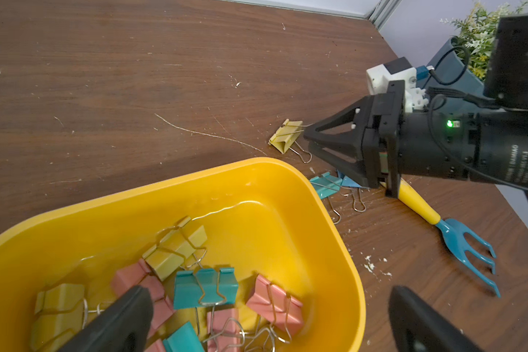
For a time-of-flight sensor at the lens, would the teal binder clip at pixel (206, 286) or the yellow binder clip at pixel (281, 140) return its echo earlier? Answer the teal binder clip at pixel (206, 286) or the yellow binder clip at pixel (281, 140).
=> the teal binder clip
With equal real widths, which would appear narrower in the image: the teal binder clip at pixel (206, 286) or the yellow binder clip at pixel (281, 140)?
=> the yellow binder clip
